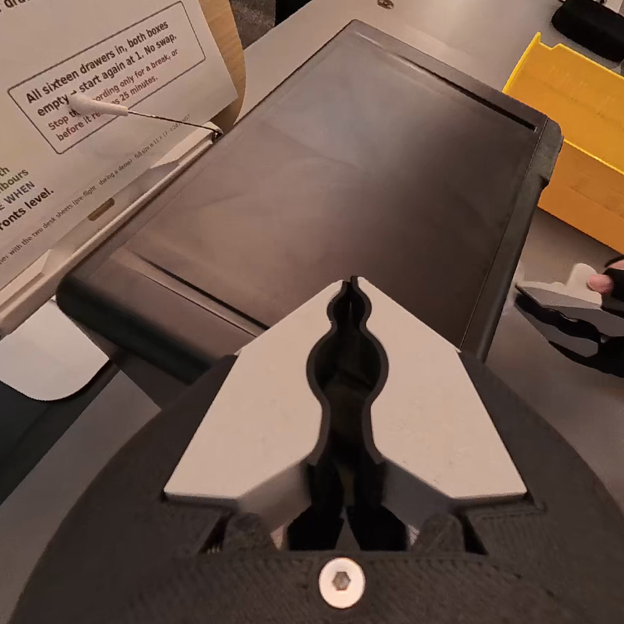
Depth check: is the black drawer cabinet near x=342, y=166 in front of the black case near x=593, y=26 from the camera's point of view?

Yes

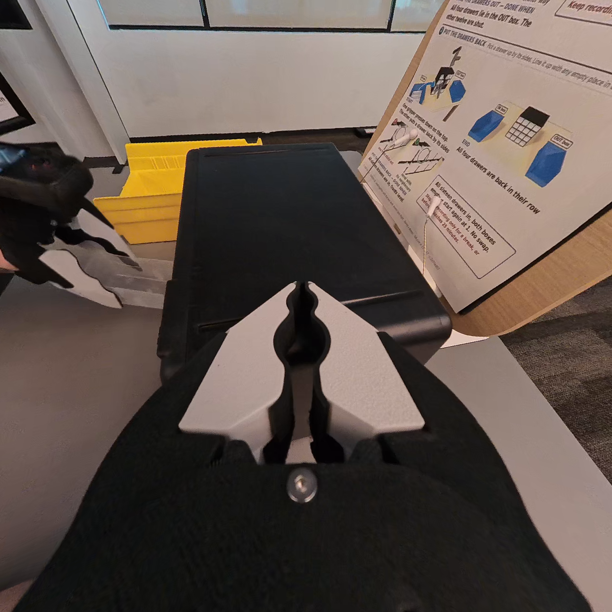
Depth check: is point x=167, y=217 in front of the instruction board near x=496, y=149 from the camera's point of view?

No

